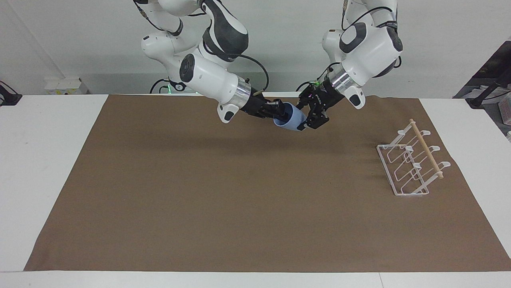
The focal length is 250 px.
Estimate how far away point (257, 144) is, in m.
1.073
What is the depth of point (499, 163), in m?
1.050
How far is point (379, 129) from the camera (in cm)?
113.3
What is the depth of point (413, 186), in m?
0.964
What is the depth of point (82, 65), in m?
1.774
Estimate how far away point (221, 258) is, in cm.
80.3
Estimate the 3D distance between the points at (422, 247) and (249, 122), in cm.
80.6
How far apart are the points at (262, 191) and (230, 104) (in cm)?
41.7
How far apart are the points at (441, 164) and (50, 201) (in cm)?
139.5
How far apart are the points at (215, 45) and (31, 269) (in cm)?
89.5
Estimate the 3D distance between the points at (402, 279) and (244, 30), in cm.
88.1
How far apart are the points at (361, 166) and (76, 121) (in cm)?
127.6
